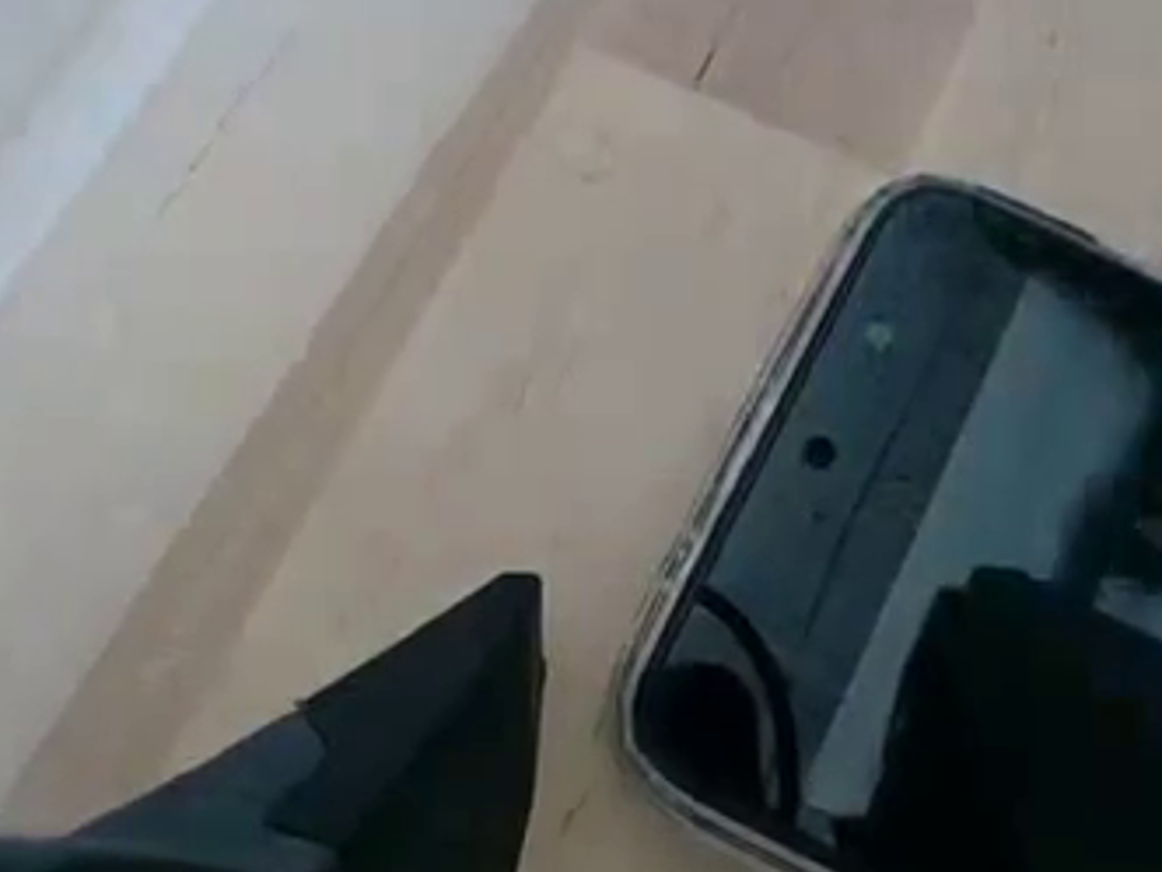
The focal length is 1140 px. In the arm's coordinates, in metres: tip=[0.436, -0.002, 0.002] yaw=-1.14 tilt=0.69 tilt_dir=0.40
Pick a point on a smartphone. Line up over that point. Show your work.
Smartphone: pixel (988, 558)
Going straight down, the gripper lands at: (752, 642)
Offset right in the image ≈ 0.022 m
Offset up in the image ≈ 0.007 m
Image right, in the arm's axes = (cos(yaw), sin(yaw)) = (cos(-1.14), sin(-1.14)) = (0.418, -0.909)
Image up, in the arm's axes = (-sin(yaw), cos(yaw)) = (0.909, 0.418)
Move = offset right × image right + offset up × image up = 0.022 × (0.418, -0.909) + 0.007 × (0.909, 0.418) = (0.016, -0.017) m
Goal = tip + move = (0.436, -0.002) + (0.016, -0.017) = (0.452, -0.019) m
Distance to move = √(0.016² + (-0.017)²) = 0.023 m
Lined up before moving (within 0.02 m)? 0.023 ≥ 0.02, so no
